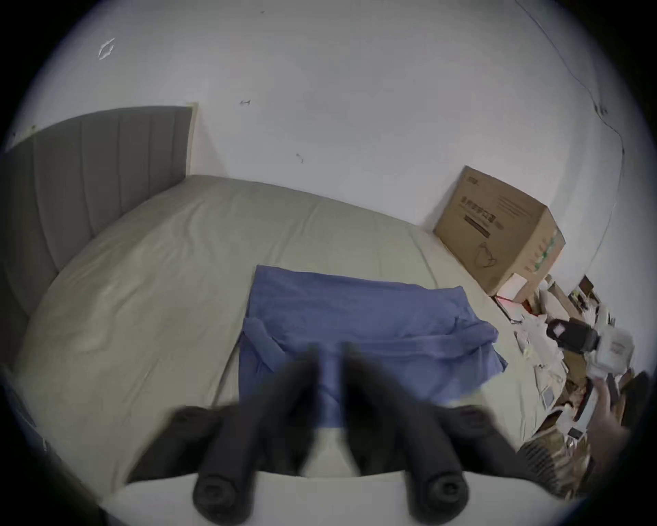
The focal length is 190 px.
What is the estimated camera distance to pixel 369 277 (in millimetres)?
503

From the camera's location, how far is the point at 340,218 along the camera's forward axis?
79.3 centimetres

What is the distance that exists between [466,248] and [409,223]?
14.51 inches

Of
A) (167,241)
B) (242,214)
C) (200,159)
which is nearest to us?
(167,241)

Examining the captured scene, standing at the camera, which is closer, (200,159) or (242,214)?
(242,214)

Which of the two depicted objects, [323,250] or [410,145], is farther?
[410,145]

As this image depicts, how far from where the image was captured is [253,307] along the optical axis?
0.318 m

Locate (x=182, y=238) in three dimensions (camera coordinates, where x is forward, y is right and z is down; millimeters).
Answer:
(397, -367, -63)

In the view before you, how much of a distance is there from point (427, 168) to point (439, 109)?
0.364m

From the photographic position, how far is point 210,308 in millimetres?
288

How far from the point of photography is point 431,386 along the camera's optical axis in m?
0.277

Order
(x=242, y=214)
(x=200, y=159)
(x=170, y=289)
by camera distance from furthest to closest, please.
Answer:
(x=200, y=159) → (x=242, y=214) → (x=170, y=289)

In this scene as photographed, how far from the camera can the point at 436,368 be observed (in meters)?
0.311

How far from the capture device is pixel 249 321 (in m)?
0.291

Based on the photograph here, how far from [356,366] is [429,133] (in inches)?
45.91

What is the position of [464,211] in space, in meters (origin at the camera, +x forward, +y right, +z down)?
(0.930, 0.787, -0.303)

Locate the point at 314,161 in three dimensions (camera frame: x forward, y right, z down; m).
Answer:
(0.878, -0.068, -0.509)

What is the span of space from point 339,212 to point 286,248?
0.422m

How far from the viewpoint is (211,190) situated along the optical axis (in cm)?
67.4

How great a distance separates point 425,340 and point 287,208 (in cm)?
62.8

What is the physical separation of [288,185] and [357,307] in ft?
2.562

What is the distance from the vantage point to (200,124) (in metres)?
0.668
